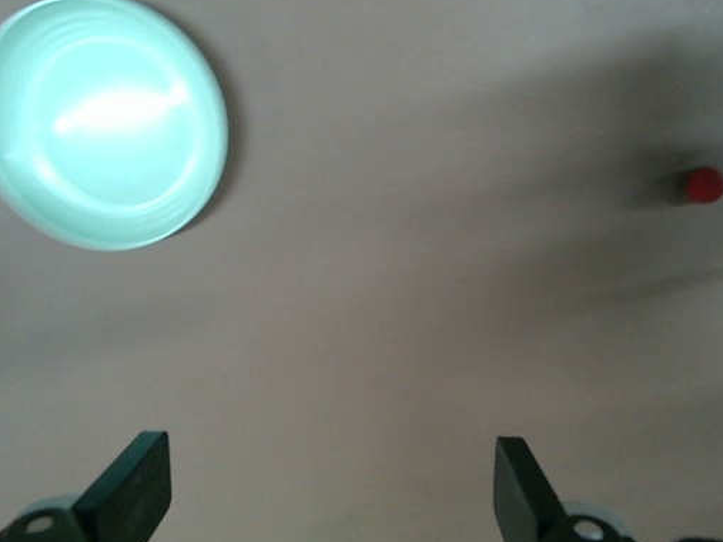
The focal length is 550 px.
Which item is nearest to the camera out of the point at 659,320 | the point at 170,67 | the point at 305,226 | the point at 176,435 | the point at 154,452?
the point at 154,452

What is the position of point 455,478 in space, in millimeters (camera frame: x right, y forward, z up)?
(98, 578, -216)

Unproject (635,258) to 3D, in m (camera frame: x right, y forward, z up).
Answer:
(0.252, 0.503, 0.011)

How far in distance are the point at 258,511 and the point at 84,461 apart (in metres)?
0.18

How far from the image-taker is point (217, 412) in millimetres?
551

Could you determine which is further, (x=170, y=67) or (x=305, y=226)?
(x=305, y=226)

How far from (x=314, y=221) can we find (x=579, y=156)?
0.24 m

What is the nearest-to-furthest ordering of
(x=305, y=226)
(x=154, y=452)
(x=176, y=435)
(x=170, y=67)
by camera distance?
(x=154, y=452), (x=170, y=67), (x=305, y=226), (x=176, y=435)

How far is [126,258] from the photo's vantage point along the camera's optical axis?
0.50 metres

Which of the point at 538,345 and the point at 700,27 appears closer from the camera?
the point at 700,27

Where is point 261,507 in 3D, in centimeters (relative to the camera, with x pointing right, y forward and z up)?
(-10.5, 58.8, -24.9)

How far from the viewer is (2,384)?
0.54 m

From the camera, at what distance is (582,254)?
0.50 meters

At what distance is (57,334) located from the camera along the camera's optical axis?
1.716ft

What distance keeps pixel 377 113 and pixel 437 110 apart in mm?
50

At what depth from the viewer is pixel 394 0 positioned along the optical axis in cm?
43.2

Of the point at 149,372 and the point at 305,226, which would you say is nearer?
the point at 305,226

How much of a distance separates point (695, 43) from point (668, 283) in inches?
8.26

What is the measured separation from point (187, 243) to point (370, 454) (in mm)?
278

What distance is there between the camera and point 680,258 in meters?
0.50

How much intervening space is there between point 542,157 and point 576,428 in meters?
0.28

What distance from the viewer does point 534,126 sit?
46.4cm

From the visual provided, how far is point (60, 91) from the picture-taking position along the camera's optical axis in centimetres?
44.7
